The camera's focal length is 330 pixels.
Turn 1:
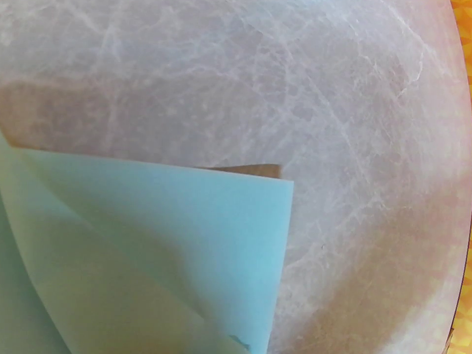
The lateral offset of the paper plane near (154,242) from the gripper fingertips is 4 millimetres to the left.
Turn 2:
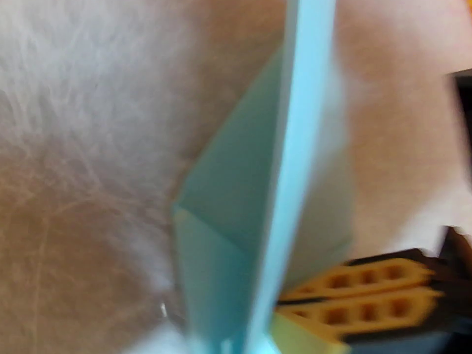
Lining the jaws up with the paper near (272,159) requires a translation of 36 millimetres to the right and 42 millimetres up.
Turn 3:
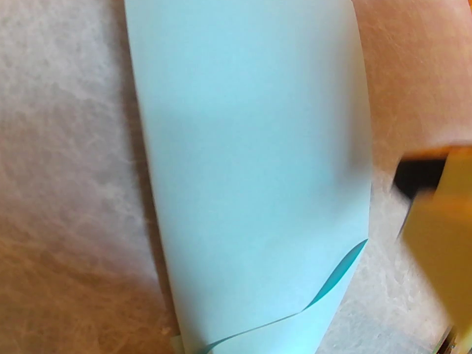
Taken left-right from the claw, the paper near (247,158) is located 20 millimetres to the right.
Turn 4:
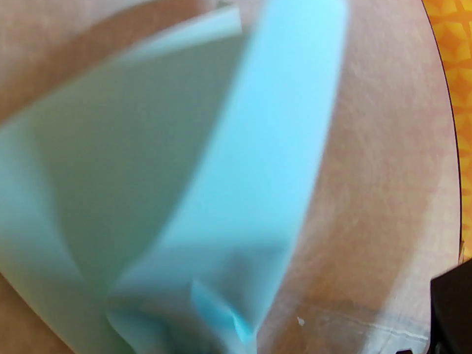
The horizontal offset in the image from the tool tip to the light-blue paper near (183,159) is 3 millimetres to the right.
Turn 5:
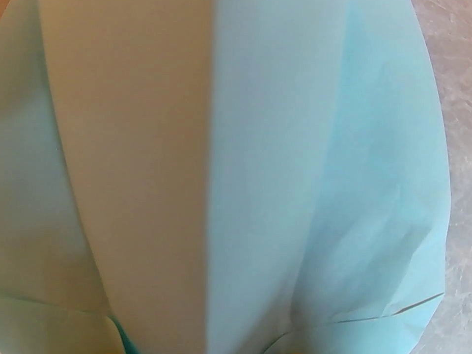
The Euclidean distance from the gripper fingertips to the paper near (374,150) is 83 millimetres.
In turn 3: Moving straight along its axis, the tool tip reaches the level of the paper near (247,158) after 21 millimetres.
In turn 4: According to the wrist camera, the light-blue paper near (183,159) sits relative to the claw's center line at 54 millimetres up.
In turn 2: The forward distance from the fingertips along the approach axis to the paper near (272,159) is 51 millimetres.
